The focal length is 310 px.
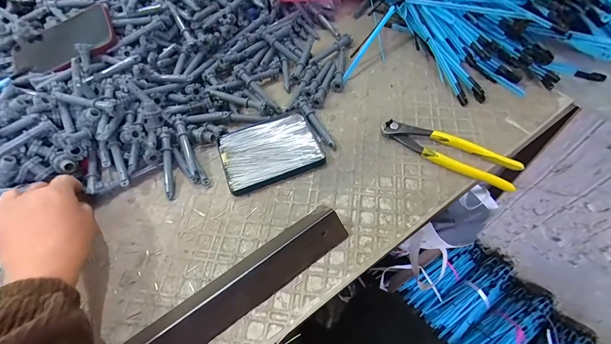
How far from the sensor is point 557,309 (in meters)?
0.918

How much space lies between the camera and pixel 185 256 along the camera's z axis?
0.341 m

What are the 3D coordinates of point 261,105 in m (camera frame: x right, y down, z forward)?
(-0.062, -0.093, 0.432)

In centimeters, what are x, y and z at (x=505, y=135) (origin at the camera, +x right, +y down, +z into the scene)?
(26.0, -4.7, 39.8)

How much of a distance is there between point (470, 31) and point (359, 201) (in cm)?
31.5

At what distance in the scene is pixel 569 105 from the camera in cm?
42.8

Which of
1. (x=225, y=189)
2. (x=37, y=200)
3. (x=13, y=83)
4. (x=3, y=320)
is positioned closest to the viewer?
(x=3, y=320)

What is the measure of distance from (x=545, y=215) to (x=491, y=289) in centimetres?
28.7

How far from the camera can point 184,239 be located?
352 millimetres

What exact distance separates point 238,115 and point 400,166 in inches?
9.44

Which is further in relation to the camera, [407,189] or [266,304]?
[407,189]

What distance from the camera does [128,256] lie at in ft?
1.134

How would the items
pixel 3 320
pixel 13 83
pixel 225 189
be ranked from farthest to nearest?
1. pixel 13 83
2. pixel 225 189
3. pixel 3 320

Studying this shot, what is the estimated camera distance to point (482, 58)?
0.441 m

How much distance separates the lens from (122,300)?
31.8 cm

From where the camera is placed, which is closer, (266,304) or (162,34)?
(266,304)

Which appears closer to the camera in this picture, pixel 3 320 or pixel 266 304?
pixel 3 320

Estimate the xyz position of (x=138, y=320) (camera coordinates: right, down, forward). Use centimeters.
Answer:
(-16.8, 14.9, 30.7)

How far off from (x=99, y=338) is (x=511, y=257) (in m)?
1.103

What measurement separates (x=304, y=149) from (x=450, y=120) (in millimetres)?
205

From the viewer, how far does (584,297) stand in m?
0.807

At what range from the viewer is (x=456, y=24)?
45.9cm

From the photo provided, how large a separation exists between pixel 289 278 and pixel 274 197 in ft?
0.324
